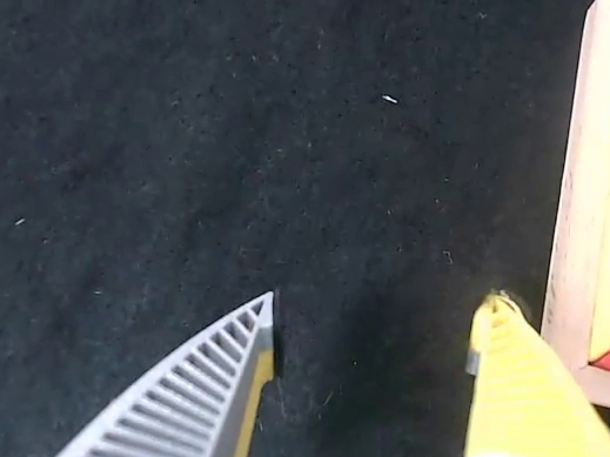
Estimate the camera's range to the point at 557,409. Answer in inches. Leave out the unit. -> 3.6
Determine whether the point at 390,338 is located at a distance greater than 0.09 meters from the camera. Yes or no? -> yes
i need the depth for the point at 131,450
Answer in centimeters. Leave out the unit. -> 8.1
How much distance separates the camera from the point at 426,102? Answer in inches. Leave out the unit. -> 6.5
